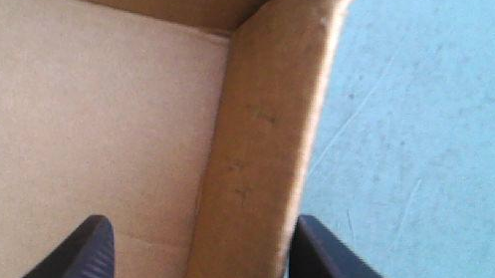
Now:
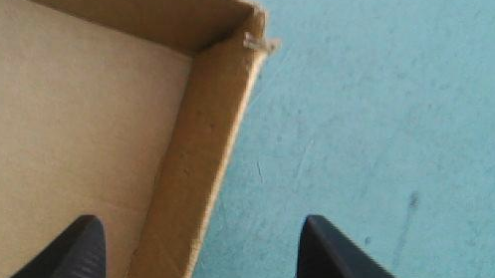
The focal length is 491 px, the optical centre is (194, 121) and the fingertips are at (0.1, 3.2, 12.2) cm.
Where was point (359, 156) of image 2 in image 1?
[478, 205]
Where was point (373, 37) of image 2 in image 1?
out of view
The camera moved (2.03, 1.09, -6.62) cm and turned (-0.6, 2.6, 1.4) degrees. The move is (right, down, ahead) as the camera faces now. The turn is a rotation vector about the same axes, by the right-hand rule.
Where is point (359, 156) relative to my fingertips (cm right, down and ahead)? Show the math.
In image 1: (478, 205)
Lens distortion: small
Corrected for the turn = (478, 205) rotated by (0.6, -2.6, -1.4) degrees = (450, 191)
Parallax in x = 450 − 359 = 91 px
Pixels from centre = 450 − 194 = 256 px
Depth = (focal length × move right − pixels from centre × move ahead) ÷ parallax = (491 × 2.03 − 256 × (-6.62)) ÷ 91 = (996.73 − (-1694.72)) ÷ 91 = 2691.45 ÷ 91 = 29.6 cm
Right of the camera = (x − centre x) × depth ÷ focal length = (359 − 194) × 29.6 ÷ 491 = 9.9 cm
Down from the camera = (y − centre y) × depth ÷ focal length = (156 − 121) × 29.6 ÷ 491 = 2.1 cm
Offset = (right, down, depth) − fingertips = (9.9, 2.1, 29.6) − (0.1, 3.2, 12.2) = (9.8, -1.1, 17.4) cm
Between the fingers? no
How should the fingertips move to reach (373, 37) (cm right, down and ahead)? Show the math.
In image 1: out of view, so can't triangulate
Estimated depth ≈ 30.1 cm
Right of the camera = (x − centre x) × depth ÷ focal length = (373 − 194) × 30.1 ÷ 491 = 11.0 cm
Down from the camera = (y − centre y) × depth ÷ focal length = (37 − 121) × 30.1 ÷ 491 = -5.1 cm
Offset = (right, down, depth) − fingertips = (11.0, -5.1, 30.1) − (0.1, 3.2, 12.2) = (10.9, -8.3, 17.9) cm
Between the fingers? no
